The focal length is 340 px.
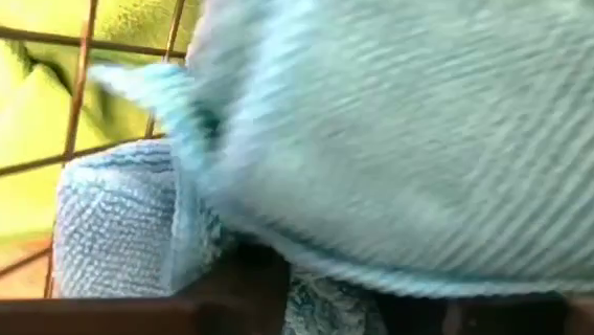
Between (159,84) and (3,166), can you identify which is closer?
(159,84)

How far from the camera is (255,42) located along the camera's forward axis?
63 mm

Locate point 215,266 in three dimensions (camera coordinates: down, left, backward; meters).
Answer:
(0.020, 0.017, -0.070)

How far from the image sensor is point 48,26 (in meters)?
0.138

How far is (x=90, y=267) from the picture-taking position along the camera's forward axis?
0.255 feet

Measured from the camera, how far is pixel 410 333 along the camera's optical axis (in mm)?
74

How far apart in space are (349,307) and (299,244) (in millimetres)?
20

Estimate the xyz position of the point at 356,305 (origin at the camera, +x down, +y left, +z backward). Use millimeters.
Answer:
(30, -13, -74)

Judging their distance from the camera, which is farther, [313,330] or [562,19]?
[313,330]

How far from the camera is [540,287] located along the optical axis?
0.057m

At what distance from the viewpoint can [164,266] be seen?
76mm

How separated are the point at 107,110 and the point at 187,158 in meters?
0.125

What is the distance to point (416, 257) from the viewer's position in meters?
0.060

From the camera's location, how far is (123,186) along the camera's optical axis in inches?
2.91

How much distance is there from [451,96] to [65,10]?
0.148m

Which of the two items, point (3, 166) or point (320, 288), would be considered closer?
point (320, 288)

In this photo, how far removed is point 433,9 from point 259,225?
0.049m

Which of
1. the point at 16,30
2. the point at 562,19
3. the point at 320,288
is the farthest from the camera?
the point at 16,30

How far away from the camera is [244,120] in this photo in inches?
2.46

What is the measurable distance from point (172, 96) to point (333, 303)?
56mm

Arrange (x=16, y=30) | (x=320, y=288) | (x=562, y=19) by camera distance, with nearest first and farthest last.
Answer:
(x=562, y=19), (x=320, y=288), (x=16, y=30)

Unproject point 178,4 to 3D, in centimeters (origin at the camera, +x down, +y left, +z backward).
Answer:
(-6.3, 4.6, -13.2)

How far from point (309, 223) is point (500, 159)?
0.034 meters
